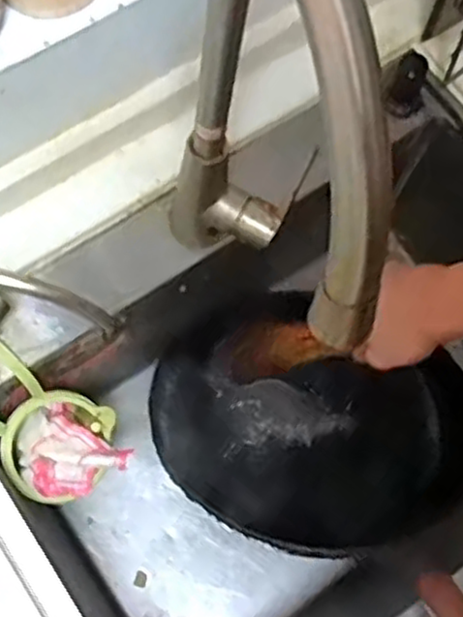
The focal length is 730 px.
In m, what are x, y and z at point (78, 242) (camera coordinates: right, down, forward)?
(-0.143, -0.061, 0.673)

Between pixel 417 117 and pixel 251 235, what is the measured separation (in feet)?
0.83

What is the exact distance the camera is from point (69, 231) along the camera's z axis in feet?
2.18

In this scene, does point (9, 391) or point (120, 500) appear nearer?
point (9, 391)

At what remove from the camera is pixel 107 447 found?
0.65m

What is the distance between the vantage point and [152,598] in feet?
2.54

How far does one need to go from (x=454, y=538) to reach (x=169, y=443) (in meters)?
0.29

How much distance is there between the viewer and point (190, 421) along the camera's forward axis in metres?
0.74

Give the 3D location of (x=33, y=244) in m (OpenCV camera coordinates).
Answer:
(-0.181, -0.057, 0.655)

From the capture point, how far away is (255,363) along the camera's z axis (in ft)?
2.68

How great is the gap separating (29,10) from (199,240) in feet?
0.78

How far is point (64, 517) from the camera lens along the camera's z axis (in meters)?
0.78

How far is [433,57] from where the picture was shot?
0.77 metres

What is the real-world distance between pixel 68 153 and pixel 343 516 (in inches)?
17.17

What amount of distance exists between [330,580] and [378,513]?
0.376ft

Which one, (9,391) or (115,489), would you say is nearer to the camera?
(9,391)

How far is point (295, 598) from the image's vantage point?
0.78 meters

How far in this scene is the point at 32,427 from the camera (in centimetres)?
67.4

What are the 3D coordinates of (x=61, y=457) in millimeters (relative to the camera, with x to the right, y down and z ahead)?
(-154, 136, 641)

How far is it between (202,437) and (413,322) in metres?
0.28
